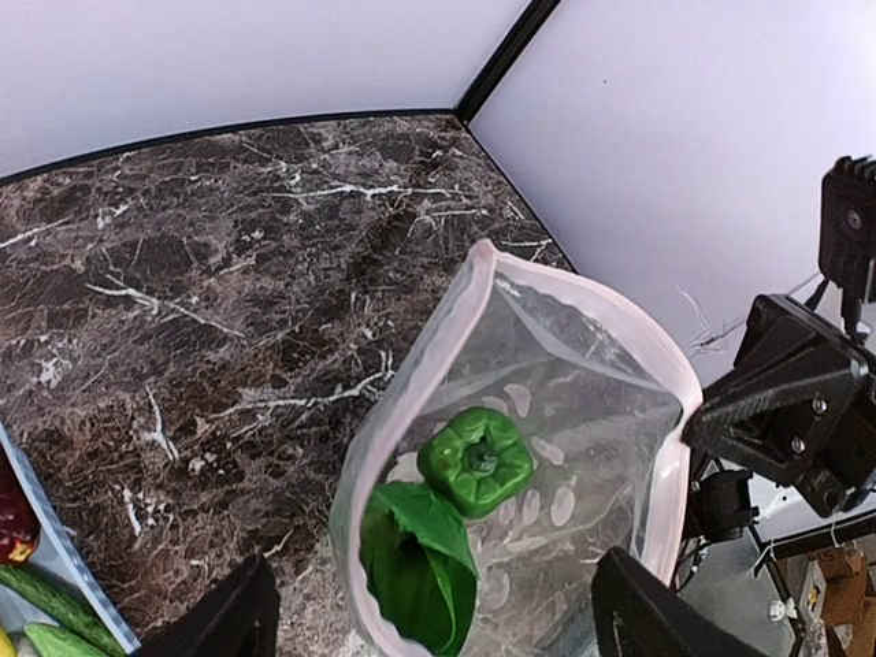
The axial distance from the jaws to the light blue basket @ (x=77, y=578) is 0.06 metres.
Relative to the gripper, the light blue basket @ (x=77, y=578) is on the left.
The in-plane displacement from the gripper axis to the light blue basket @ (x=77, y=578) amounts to 0.22 metres to the left and 0.14 metres down.
